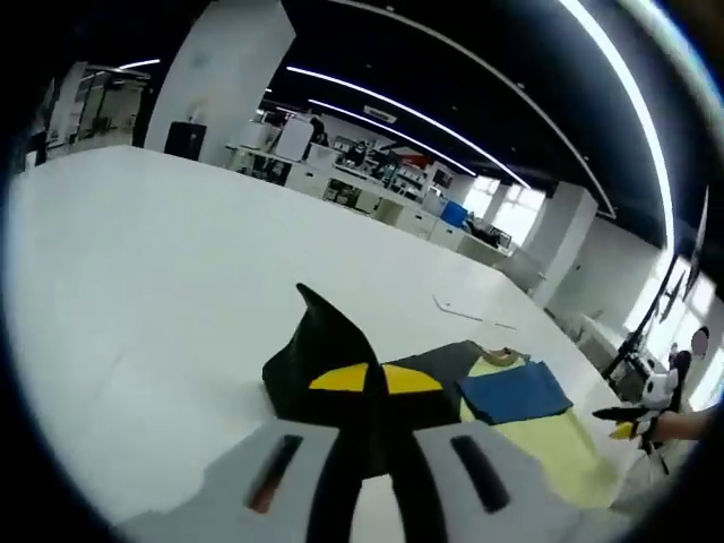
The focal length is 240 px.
The direct distance between the dark sleeve @ (328, 351) and the white table @ (170, 283) works out to 0.25 meters.
Relative to the dark sleeve @ (328, 351), the white table @ (170, 283) is further back by 0.09 meters.
The surface at (195, 146) lies at a distance from the surface at (491, 151) of about 5.32 meters.
The depth of the surface at (234, 268) is 0.31 meters.
